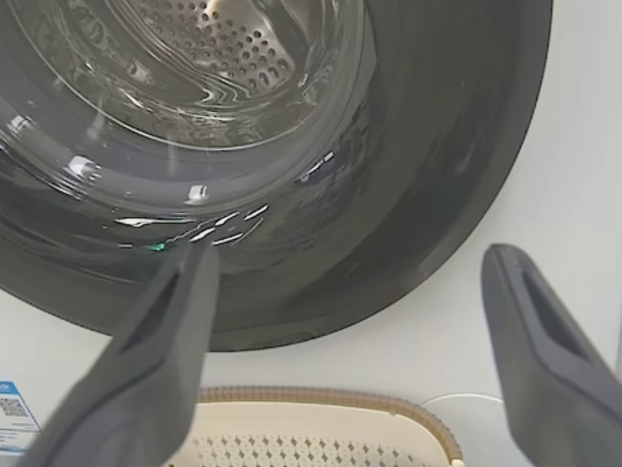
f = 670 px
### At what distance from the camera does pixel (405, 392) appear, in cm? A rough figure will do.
55 cm.

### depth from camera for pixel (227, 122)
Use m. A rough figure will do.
0.49 m.

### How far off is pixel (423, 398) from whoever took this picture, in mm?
550 mm.

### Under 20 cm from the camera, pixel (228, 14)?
No.

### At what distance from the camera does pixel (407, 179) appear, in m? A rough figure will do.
0.39 m.

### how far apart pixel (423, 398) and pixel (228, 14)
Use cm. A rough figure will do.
33 cm.

